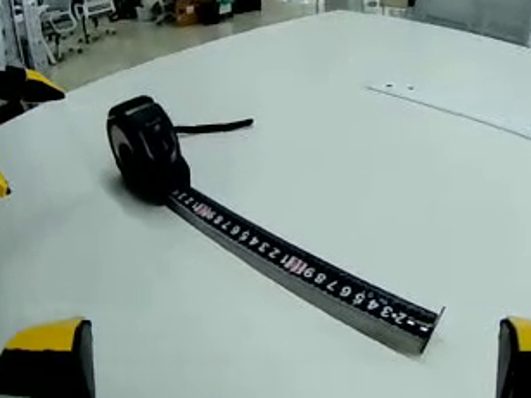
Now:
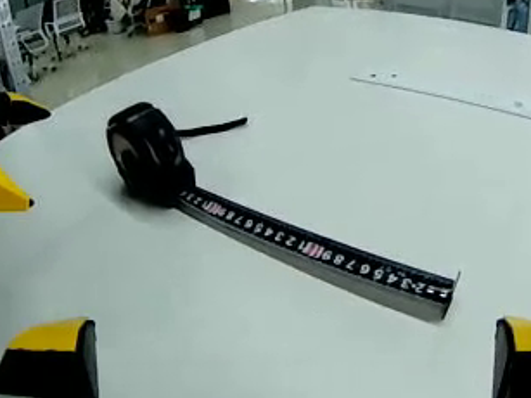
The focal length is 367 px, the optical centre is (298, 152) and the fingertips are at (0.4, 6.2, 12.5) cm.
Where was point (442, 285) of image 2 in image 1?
[424, 318]
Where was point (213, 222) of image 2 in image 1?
[201, 225]
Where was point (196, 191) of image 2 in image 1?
[188, 191]
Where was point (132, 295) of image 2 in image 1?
[122, 290]
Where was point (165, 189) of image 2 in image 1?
[157, 186]
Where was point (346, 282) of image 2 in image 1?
[325, 303]
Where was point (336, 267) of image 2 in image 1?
[316, 286]
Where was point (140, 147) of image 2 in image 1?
[136, 142]
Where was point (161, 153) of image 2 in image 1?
[155, 149]
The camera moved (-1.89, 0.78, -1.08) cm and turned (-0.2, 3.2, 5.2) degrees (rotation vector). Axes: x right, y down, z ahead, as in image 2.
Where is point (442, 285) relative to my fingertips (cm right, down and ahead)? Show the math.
Match in image 1: (424, 318)
Lens distortion: significant, but it mostly cancels in the depth
Without the rotation = (424, 318) rotated by (0.2, -3.2, -5.2) degrees = (415, 302)
Disparity in x = 415 - 442 = -27 px
Pixels from centre = 415 - 298 = 117 px
Depth = (focal length * move right - pixels from centre * move ahead) / disparity = (367 * (-1.89) - 117 * (-1.08)) / (-27) = (-693.63 - (-126.36)) / (-27) = -567.27 / (-27) = 21.0 cm
Right of the camera: about 9.2 cm
Down from the camera: about 8.5 cm
From the fingertips = (right, down, depth) - fingertips = (9.2, 8.5, 21.0) - (0.4, 6.2, 12.5) = (8.8, 2.3, 8.5) cm
Between the fingers? no
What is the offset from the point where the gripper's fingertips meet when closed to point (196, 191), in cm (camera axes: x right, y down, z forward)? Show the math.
Match in image 1: (188, 191)
Lens distortion: small
Without the rotation = (188, 191) rotated by (0.2, -3.2, -5.2) degrees = (169, 201)
Disparity in x = 169 - 196 = -27 px
Pixels from centre = 169 - 298 = -129 px
Depth = (focal length * move right - pixels from centre * move ahead) / disparity = (367 * (-1.89) - (-129) * (-1.08)) / (-27) = (-693.63 - 139.32) / (-27) = -832.95 / (-27) = 30.9 cm
Right of the camera: about -8.9 cm
Down from the camera: about 3.4 cm
From the fingertips = (right, down, depth) - fingertips = (-8.9, 3.4, 30.9) - (0.4, 6.2, 12.5) = (-9.3, -2.8, 18.4) cm
Between the fingers? no
